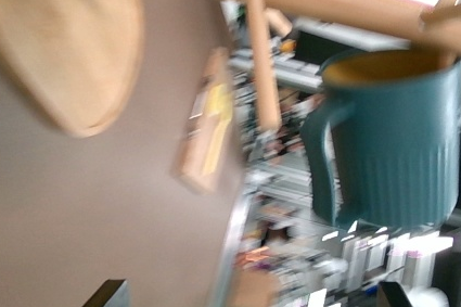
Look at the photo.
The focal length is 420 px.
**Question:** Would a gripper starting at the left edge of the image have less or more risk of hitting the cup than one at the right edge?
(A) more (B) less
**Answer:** B

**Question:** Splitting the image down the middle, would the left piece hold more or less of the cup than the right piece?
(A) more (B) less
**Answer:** B

